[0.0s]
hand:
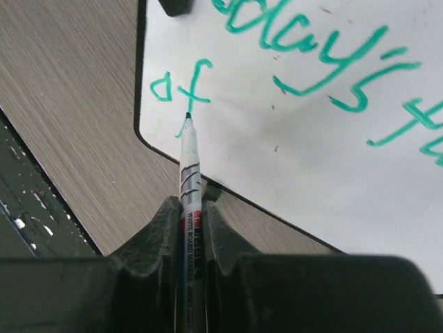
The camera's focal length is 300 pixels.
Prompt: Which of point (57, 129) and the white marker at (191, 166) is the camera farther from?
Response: point (57, 129)

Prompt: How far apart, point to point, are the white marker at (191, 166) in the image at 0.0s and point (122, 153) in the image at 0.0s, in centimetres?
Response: 17.7

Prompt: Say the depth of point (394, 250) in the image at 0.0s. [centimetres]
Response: 23.5

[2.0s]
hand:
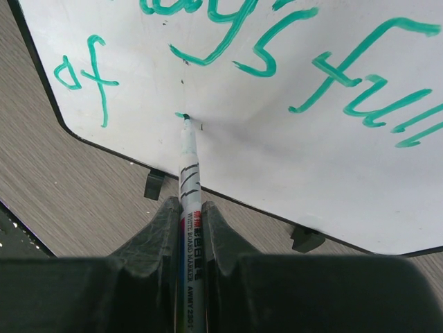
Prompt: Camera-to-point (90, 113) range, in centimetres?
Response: 20.3

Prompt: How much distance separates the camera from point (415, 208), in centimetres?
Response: 18.6

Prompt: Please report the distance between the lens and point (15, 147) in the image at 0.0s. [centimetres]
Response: 30.0

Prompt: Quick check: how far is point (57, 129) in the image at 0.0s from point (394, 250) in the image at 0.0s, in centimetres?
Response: 32.2

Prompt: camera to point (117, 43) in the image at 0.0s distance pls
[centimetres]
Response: 28.1

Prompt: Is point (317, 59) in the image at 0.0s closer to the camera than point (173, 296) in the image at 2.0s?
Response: No.

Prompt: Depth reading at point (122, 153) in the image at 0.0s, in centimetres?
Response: 29.6

